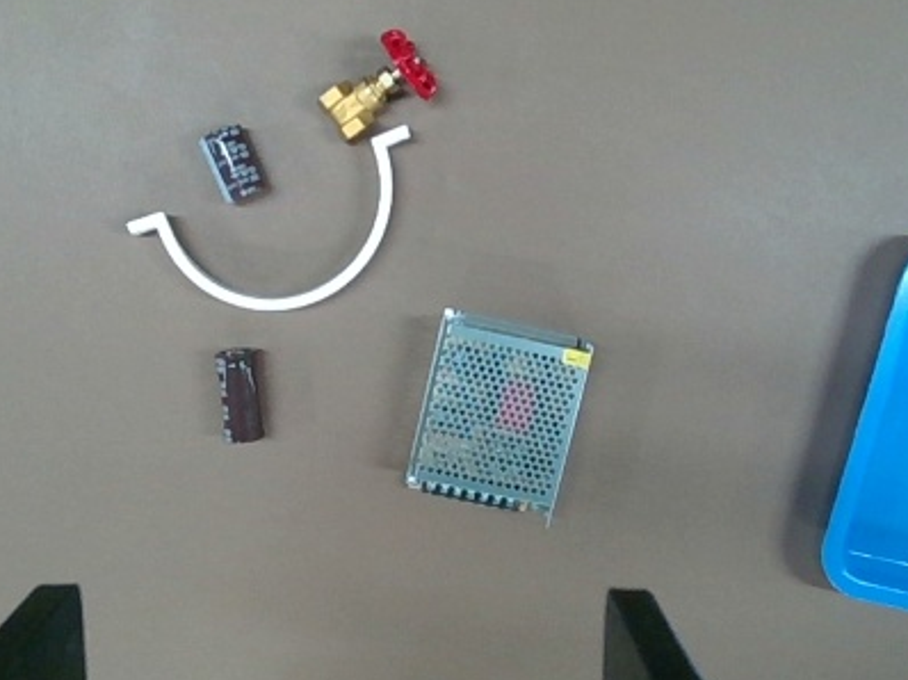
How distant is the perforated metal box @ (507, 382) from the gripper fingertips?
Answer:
17.2 inches away.
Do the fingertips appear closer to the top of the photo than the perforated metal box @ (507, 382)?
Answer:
No.
